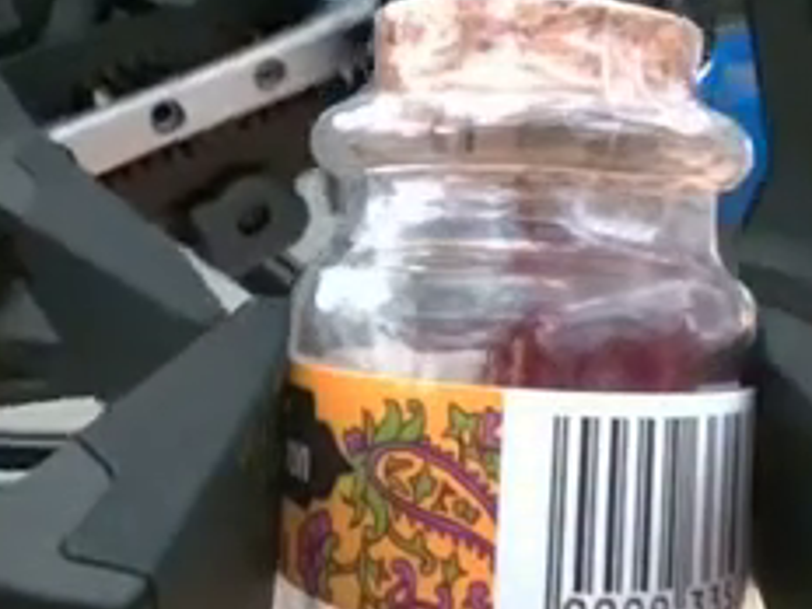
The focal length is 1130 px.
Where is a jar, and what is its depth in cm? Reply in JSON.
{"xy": [516, 411], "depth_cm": 7.9}
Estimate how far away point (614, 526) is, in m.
0.08
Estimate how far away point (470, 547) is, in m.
0.08
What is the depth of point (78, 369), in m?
0.16
